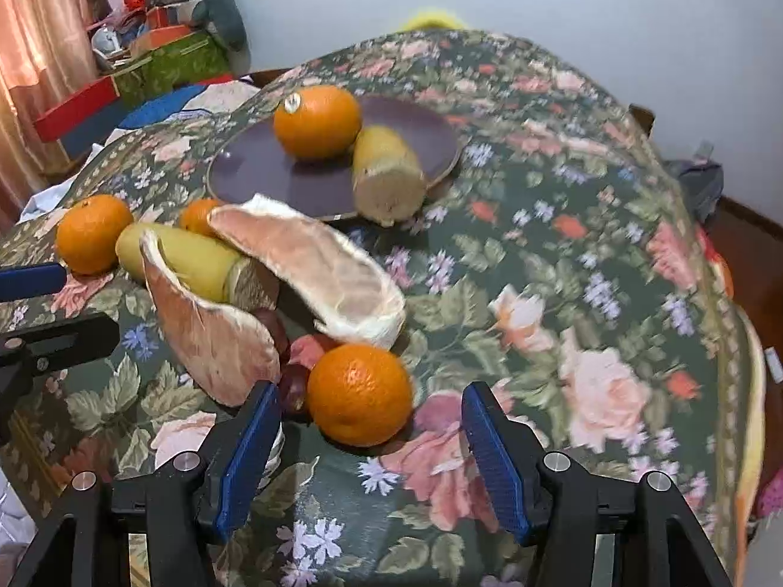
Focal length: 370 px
[request] Planning a pinch grasp on the small orange @ (357, 390): how wide is it? (Unit: millimetres)
[reply] 35 mm
[request] Is the small orange @ (357, 390) nearer to the camera than the dark purple plate, or the other way round?
[reply] the small orange
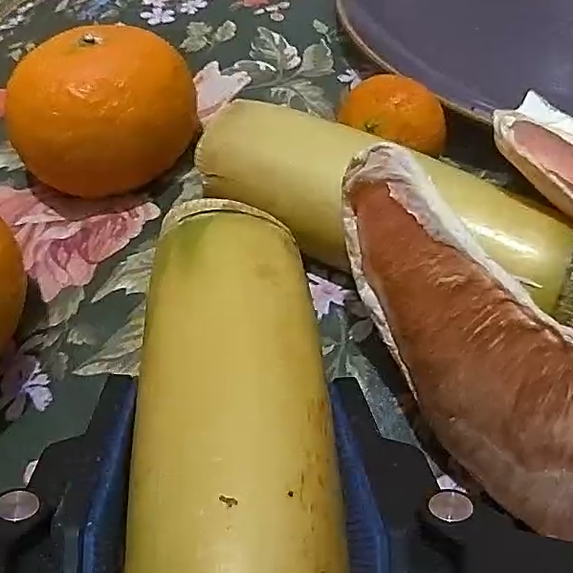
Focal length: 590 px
[request] Is the dark purple plate nearer to the camera than the small orange @ (102, 99), or the other way round?
[reply] the small orange
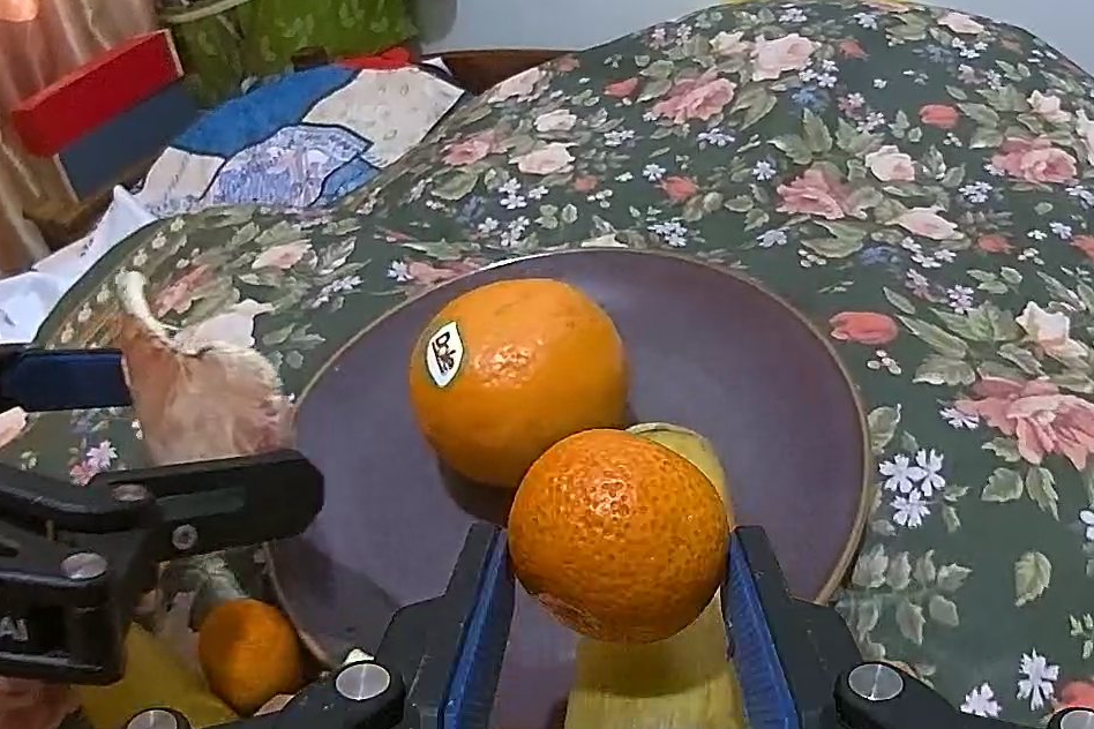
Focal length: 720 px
[request] Is the dark purple plate nearer to the camera than the small orange @ (615, 524), or the other way round?
[reply] the small orange
